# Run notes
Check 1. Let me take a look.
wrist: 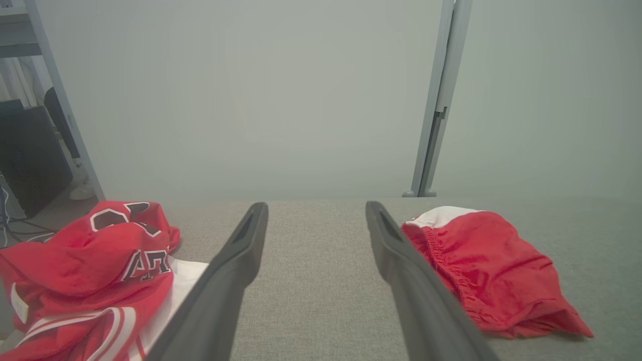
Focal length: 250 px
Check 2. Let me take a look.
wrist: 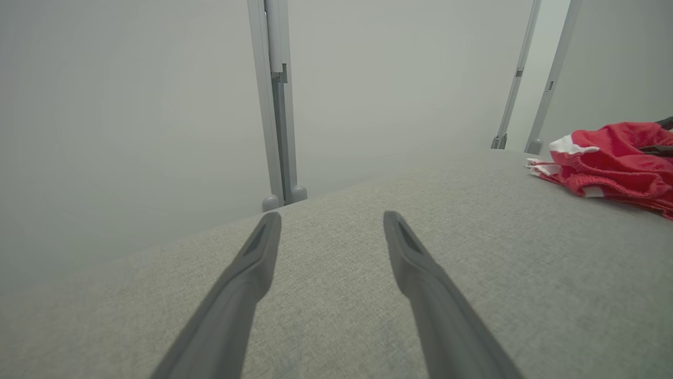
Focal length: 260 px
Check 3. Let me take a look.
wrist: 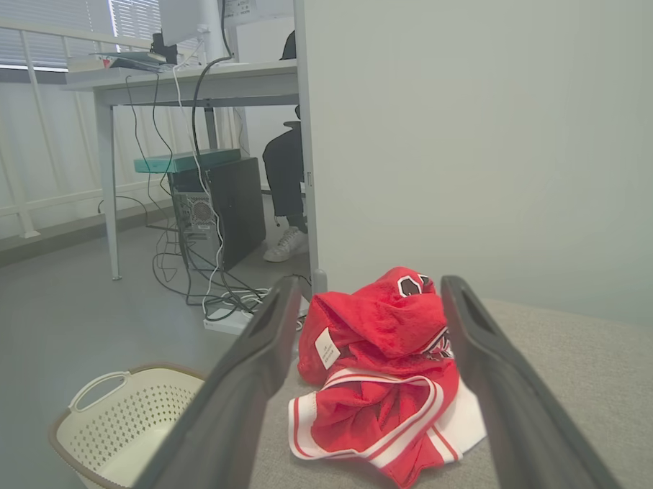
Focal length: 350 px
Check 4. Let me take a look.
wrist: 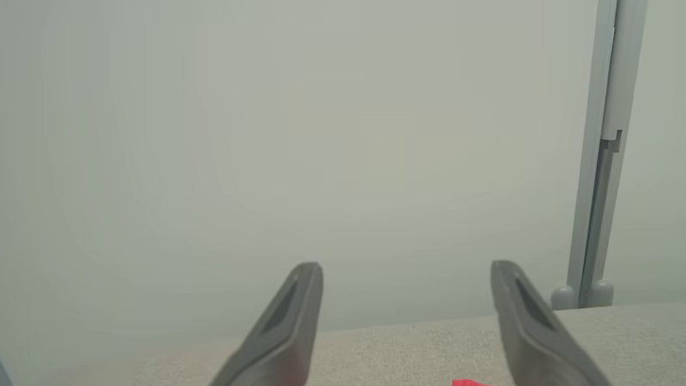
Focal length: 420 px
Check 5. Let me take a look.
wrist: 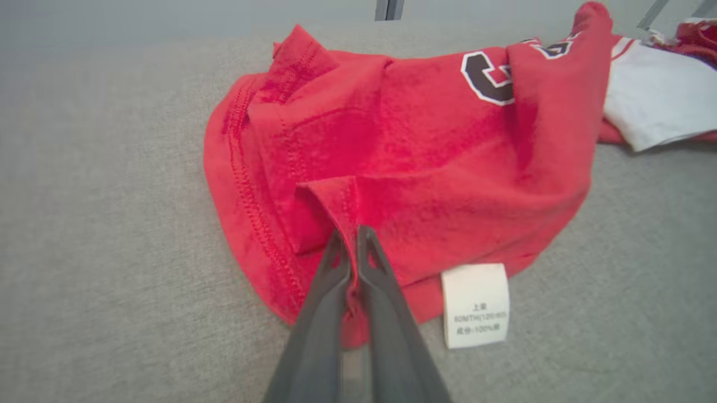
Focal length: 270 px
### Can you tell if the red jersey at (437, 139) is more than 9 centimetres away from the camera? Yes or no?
yes

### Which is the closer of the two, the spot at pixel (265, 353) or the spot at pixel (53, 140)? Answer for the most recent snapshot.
the spot at pixel (265, 353)

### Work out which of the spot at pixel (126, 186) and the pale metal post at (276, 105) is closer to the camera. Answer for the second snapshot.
the spot at pixel (126, 186)

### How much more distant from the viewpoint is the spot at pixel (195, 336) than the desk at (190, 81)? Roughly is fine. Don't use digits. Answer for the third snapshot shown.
twenty centimetres

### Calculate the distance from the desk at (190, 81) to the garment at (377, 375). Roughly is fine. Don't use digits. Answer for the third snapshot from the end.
one hundred nine centimetres

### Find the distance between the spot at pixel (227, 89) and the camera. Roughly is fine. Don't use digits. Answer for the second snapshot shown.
forty-five centimetres

